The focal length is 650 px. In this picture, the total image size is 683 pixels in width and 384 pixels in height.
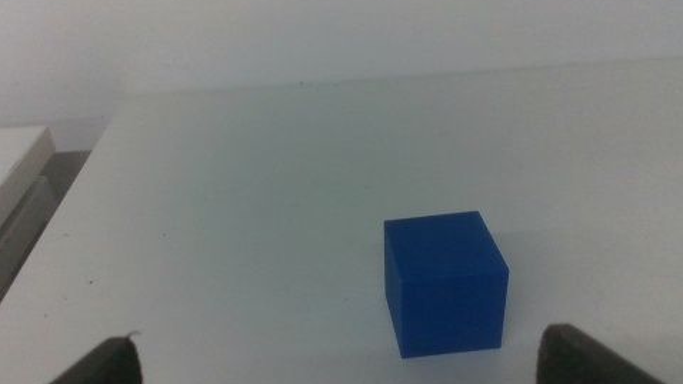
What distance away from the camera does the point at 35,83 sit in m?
0.610

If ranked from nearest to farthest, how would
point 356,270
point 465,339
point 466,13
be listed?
point 465,339
point 356,270
point 466,13

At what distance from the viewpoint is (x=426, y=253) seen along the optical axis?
0.304 meters

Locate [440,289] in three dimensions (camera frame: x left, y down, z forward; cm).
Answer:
(-4.5, 4.4, 29.1)

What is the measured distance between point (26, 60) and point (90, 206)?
223 millimetres

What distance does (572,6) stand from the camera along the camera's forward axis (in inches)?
23.22

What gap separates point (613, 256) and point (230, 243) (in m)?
0.228

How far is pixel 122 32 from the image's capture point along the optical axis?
58.8cm

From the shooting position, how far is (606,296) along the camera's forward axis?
0.349 metres

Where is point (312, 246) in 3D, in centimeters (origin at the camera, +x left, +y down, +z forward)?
(1.8, 3.4, 40.2)

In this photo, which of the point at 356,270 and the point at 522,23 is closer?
the point at 356,270

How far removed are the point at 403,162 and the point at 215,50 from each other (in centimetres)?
22.8

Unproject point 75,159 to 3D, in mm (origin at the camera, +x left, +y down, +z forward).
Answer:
(231, -28, 556)

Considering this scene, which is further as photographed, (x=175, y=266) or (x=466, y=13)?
(x=466, y=13)

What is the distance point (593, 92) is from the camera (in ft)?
1.837

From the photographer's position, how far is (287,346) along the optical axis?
0.331 metres

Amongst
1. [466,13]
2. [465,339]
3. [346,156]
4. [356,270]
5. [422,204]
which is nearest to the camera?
[465,339]

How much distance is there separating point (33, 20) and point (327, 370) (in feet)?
1.471

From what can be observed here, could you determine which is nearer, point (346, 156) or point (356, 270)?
point (356, 270)

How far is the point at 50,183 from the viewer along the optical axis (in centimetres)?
53.5

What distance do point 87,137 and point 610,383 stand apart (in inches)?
24.62

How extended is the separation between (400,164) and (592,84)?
210mm

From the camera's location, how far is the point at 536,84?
0.581m
